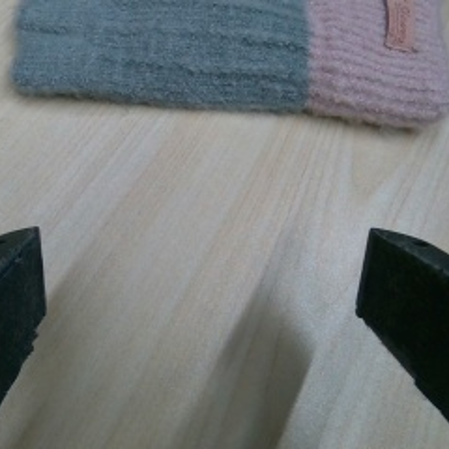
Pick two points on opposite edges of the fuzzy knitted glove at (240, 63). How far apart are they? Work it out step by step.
True size ≈ 15.2 cm
Edge pixels: (14, 63), (448, 63)
Size in pixels = 448 - 14 = 434 px
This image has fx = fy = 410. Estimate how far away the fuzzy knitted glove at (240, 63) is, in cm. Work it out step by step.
Distance = focal length * true size / size in pixels = 410 * 15.2 / 434 = 14.4 cm
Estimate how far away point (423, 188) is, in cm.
14.4
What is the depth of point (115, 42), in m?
0.138
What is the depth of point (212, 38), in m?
0.140
